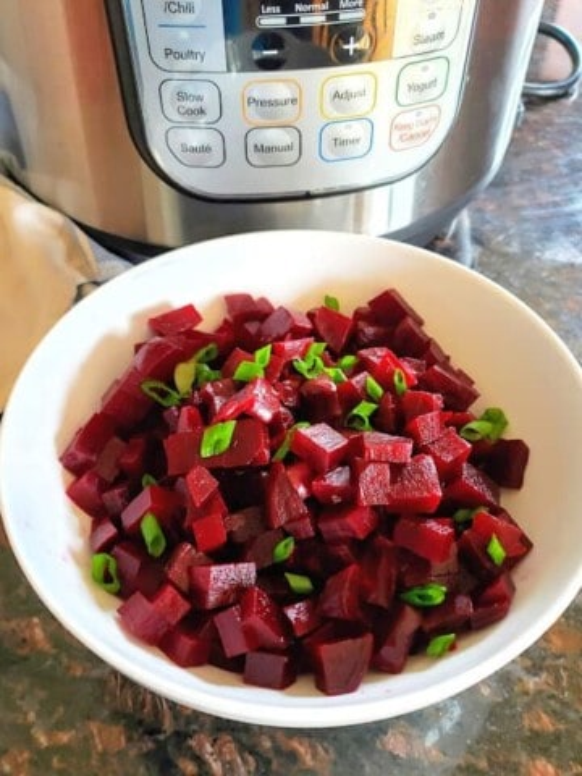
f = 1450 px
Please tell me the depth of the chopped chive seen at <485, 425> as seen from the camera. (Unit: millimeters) about 533 mm
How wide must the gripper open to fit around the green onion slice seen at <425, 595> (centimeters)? about 0.6 cm
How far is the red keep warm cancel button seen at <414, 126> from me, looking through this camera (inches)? about 21.9 in
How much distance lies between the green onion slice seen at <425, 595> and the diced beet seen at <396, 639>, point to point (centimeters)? about 1.9 cm
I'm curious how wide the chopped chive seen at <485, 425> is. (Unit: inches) about 0.4 in
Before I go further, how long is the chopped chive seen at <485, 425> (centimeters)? about 1.8 cm
